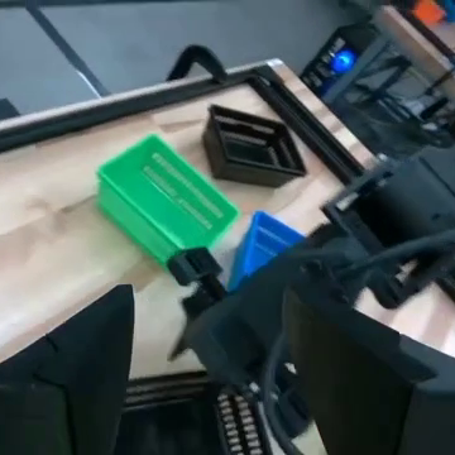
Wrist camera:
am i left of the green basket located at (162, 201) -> No
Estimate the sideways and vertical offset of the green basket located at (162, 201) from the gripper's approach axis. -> 23 mm left, 93 mm down
